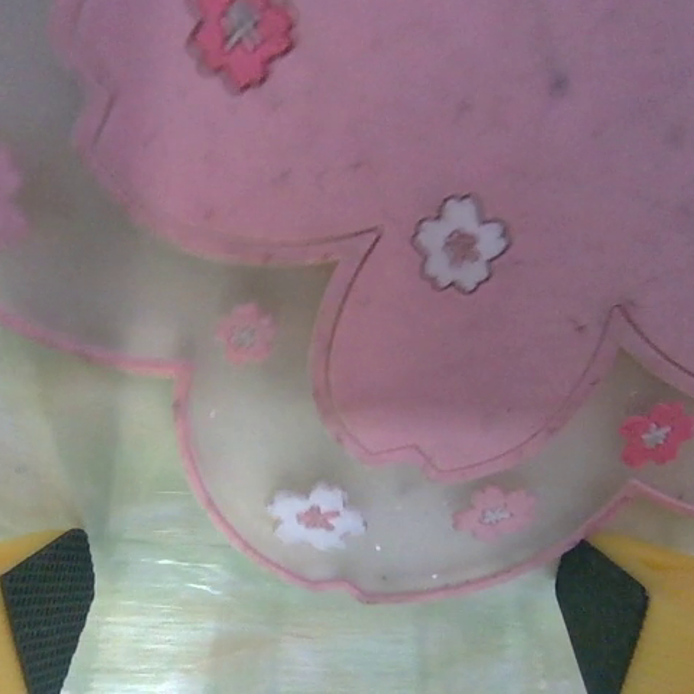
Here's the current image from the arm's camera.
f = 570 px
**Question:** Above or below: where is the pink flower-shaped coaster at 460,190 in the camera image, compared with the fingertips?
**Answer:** above

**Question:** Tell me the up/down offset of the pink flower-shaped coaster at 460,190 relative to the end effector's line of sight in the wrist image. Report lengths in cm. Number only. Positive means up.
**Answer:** 5.7

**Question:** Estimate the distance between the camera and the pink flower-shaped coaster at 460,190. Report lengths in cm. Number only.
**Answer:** 6.1

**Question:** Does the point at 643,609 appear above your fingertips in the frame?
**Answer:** no

